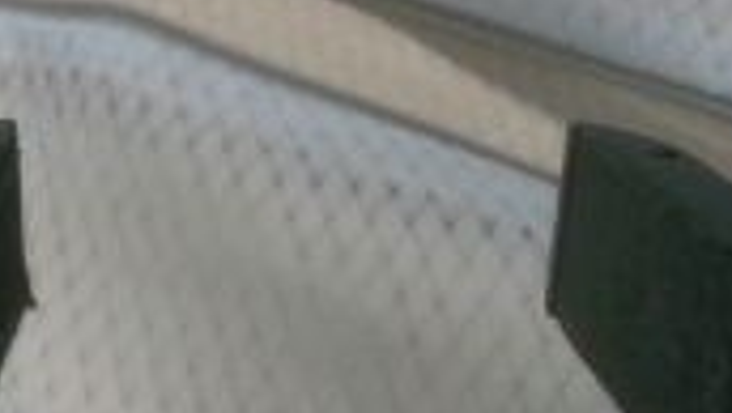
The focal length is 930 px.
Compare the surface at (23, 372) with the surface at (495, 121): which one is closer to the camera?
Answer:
The surface at (23, 372)
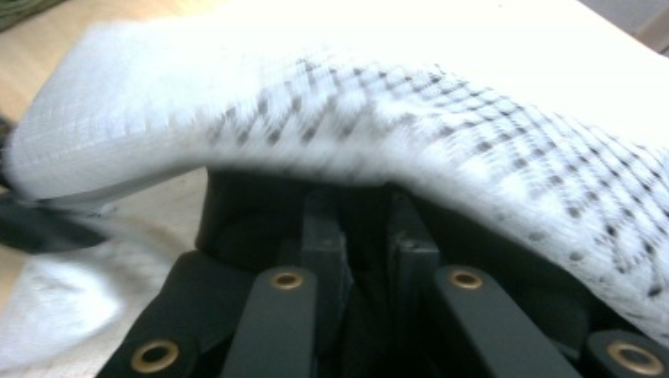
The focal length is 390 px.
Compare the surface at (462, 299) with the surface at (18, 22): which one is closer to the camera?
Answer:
The surface at (462, 299)
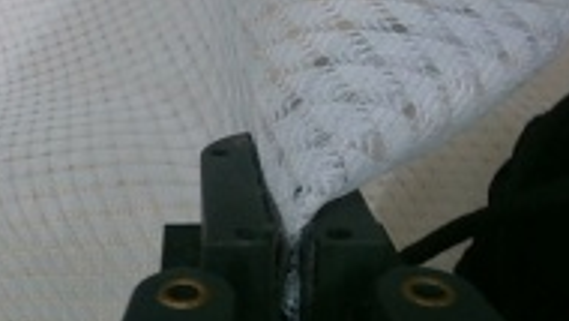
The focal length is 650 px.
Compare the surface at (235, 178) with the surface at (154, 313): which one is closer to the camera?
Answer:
The surface at (154, 313)
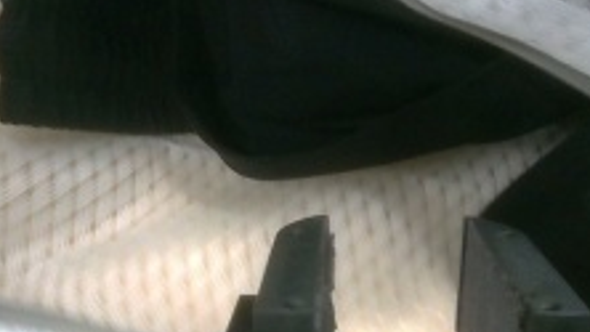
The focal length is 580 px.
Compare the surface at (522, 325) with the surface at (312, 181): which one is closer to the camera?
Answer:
The surface at (522, 325)
